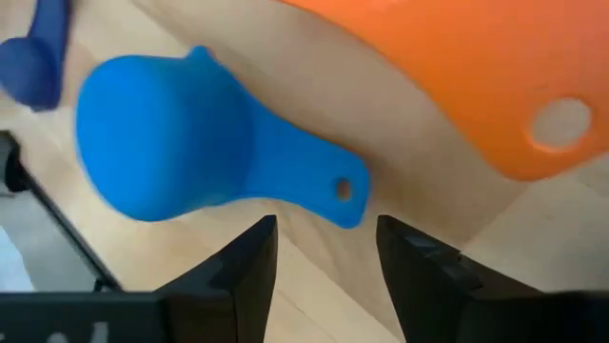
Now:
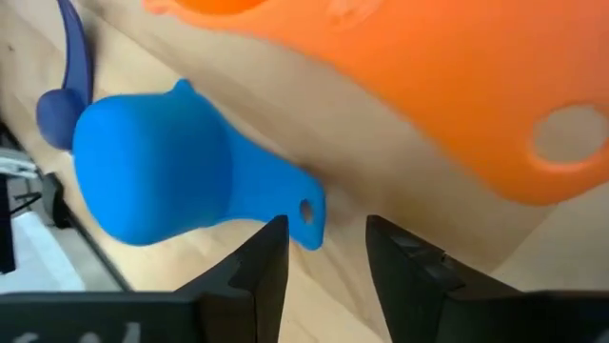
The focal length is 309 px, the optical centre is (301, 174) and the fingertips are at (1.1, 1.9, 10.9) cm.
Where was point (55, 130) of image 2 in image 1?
[19, 82]
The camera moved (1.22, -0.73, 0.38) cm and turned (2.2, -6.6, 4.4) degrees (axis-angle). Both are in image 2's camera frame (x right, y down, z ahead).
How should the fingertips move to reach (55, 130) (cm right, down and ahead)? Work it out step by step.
Same point in image 1: (19, 82)
Lens distortion: small
Corrected for the turn = (19, 82) rotated by (-2.2, 6.6, -4.4) degrees = (75, 121)
Disparity in x = 75 - 55 = 20 px
Pixels from centre = 75 - 301 = -226 px
Depth = (focal length * move right - pixels from centre * move ahead) / disparity = (309 * 1.22 - (-226) * 0.38) / 20 = (376.98 - (-85.88)) / 20 = 462.86 / 20 = 23.1 cm
Right of the camera ~ -18.6 cm
Down from the camera ~ -3.4 cm
Offset = (right, down, depth) - fingertips = (-18.6, -3.4, 23.1) - (1.1, 1.9, 10.9) = (-19.7, -5.3, 12.2) cm
Would the fingertips close on that exact spot? no
